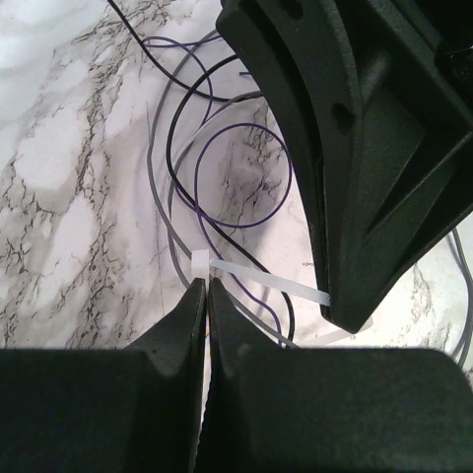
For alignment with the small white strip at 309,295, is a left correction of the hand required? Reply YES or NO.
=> NO
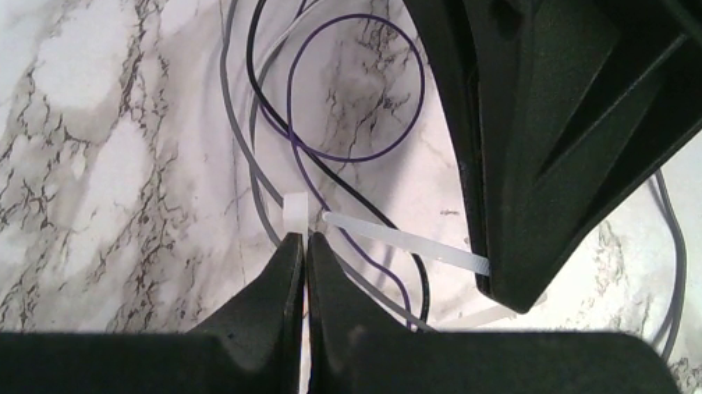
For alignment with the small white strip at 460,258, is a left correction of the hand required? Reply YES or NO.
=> NO
